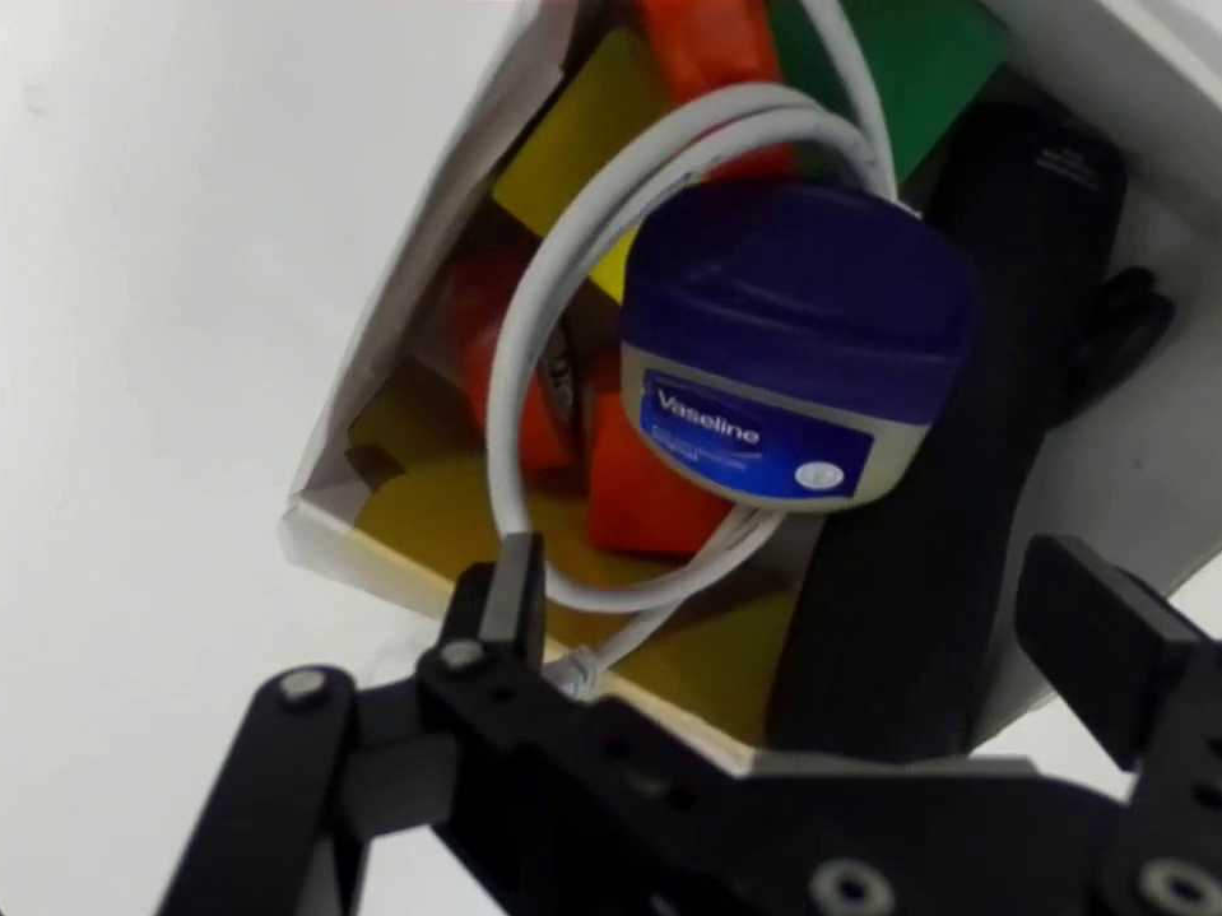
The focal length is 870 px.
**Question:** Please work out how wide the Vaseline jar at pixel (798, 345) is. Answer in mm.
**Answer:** 67 millimeters

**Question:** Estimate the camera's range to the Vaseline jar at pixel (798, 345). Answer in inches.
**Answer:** 6.5 inches

